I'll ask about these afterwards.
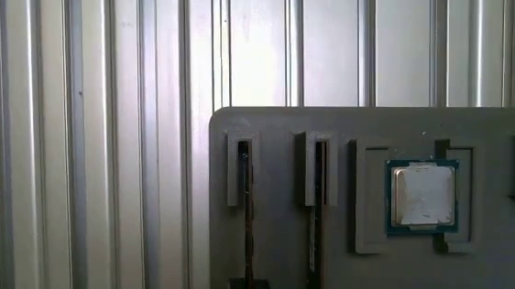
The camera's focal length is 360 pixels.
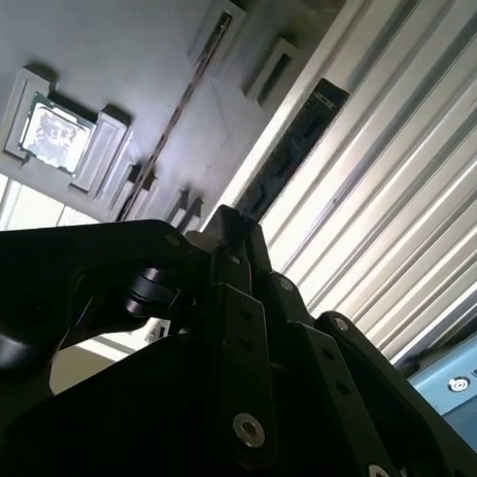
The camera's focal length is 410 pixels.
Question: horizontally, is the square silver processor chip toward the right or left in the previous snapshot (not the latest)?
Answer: Right.

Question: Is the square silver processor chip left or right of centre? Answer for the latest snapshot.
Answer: Left.

